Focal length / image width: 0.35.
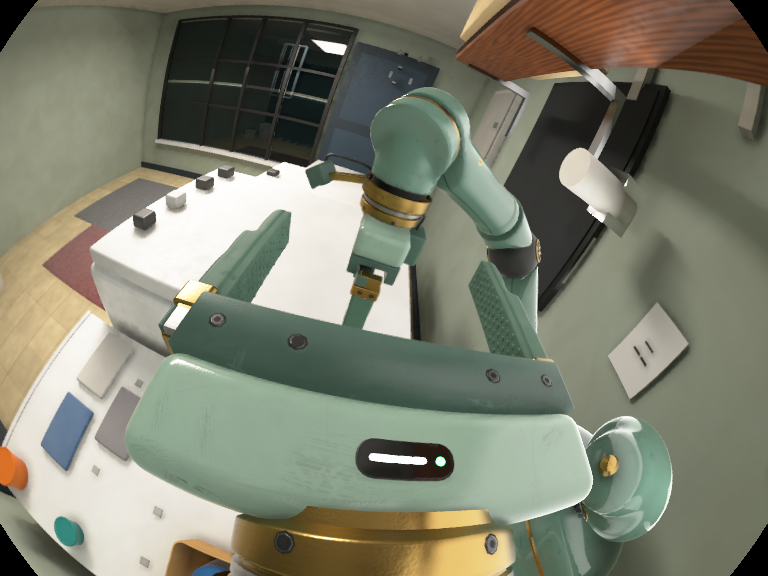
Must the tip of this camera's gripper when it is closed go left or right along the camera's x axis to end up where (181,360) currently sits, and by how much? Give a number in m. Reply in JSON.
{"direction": "left", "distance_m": 0.044}

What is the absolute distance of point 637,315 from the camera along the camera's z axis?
54.0 centimetres

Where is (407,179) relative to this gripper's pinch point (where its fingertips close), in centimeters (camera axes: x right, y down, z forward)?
(1.9, -7.0, 6.6)

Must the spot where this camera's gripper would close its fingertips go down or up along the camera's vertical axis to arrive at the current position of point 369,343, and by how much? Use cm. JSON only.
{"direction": "down", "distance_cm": 3.5}

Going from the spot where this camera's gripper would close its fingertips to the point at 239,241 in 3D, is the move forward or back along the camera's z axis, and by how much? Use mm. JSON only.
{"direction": "back", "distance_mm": 48}

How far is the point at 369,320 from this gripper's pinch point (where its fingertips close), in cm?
58.4

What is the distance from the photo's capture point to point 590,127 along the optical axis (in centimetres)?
78.8

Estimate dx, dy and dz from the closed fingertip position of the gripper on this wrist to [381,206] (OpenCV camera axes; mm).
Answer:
(-4, -52, 85)

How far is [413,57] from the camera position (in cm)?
232.1

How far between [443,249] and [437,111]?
2323 millimetres

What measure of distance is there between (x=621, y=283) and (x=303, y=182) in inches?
71.67

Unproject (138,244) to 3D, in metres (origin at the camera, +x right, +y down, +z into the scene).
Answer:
(-0.754, -0.134, 0.585)

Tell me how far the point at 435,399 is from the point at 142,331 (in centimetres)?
101.4

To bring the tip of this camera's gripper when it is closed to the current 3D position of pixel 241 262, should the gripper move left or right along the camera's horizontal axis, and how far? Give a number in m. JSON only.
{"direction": "left", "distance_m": 0.056}

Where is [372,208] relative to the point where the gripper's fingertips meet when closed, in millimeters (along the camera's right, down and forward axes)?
(-12, -51, 90)

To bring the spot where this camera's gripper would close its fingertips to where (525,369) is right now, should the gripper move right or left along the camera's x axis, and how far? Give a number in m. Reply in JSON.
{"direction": "right", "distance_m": 0.041}

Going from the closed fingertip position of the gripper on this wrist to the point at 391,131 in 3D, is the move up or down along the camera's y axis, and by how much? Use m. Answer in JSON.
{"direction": "up", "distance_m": 0.109}

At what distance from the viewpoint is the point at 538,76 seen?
78.0cm

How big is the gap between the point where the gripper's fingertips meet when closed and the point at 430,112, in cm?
11.8

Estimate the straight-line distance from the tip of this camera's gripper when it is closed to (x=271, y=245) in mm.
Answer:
63
